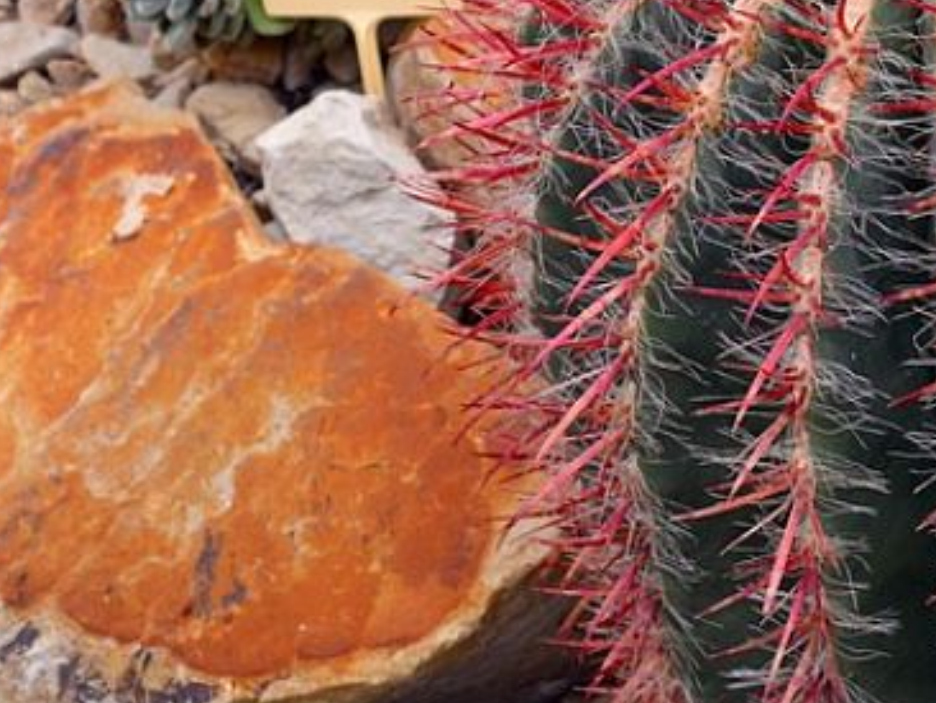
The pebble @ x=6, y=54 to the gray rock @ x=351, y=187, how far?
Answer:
215 millimeters
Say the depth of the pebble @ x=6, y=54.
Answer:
1295 millimeters
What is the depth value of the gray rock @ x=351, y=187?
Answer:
1171 millimeters
